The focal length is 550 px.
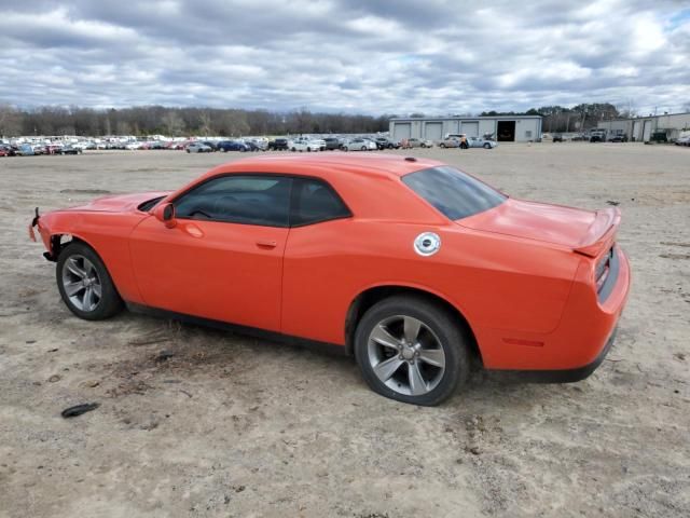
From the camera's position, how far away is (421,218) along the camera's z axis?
11.5ft

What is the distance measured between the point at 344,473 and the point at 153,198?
11.4ft

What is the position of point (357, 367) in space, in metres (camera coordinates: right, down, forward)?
(0.10, 0.84, 4.22)

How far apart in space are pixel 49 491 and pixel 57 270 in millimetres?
2903

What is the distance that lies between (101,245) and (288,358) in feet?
6.41

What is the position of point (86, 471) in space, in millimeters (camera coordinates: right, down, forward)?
(-1392, 1142, 2943)

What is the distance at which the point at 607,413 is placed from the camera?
11.5ft

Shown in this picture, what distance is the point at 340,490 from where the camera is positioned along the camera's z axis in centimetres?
279

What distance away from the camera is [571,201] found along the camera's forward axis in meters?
13.9

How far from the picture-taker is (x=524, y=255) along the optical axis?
10.3 feet

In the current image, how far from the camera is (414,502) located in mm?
2701

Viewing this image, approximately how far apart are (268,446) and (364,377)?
872mm

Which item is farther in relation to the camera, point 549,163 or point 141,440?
point 549,163

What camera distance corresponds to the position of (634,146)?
224 feet

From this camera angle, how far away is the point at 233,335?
4.81 metres

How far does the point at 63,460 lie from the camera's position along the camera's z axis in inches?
120

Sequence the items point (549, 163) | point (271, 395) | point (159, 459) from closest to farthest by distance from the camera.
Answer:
point (159, 459)
point (271, 395)
point (549, 163)

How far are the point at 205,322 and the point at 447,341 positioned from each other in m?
2.04

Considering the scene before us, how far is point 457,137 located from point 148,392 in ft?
237

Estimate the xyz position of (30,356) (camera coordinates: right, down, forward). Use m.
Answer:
(-2.52, 0.78, 4.38)

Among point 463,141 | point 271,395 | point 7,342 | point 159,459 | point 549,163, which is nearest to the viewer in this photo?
point 159,459

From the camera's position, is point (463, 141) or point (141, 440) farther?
point (463, 141)

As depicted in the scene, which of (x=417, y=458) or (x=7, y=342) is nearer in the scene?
(x=417, y=458)
